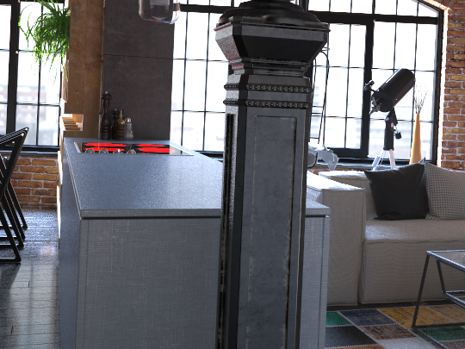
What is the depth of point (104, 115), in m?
4.412
